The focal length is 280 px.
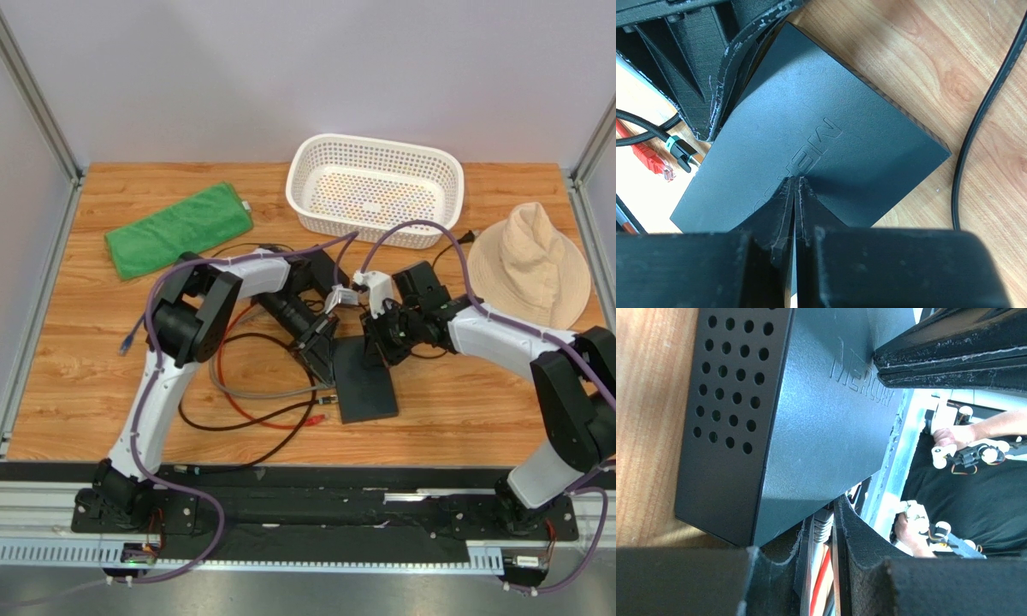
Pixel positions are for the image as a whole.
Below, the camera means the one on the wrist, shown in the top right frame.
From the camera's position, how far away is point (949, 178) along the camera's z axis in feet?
0.51

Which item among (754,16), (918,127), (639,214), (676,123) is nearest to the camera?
(754,16)

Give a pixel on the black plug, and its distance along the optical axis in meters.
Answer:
(679, 151), 0.183 meters

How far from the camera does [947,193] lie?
15.6cm

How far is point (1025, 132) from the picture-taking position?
0.457 ft

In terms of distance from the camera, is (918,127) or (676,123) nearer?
(918,127)

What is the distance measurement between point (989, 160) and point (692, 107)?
160 mm

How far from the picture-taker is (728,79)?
0.415 ft

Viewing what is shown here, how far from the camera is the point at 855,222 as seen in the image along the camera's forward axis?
0.15 metres

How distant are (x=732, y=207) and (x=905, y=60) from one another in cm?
13.1

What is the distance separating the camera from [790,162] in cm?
15.0

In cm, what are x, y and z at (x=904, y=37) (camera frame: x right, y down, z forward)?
(4.2, -5.9, 14.3)

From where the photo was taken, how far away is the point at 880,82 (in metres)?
0.15

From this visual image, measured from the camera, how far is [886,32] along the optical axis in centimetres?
14.5

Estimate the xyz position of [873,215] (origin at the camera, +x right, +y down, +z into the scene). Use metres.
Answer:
(0.027, 0.032, 0.146)

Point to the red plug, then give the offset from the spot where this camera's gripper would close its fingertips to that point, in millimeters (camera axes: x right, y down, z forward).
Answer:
(656, 163), offset (-116, -9, 58)

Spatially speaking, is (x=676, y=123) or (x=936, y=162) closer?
(x=936, y=162)

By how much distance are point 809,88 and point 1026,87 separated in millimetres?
99

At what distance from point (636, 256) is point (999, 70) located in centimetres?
15.5
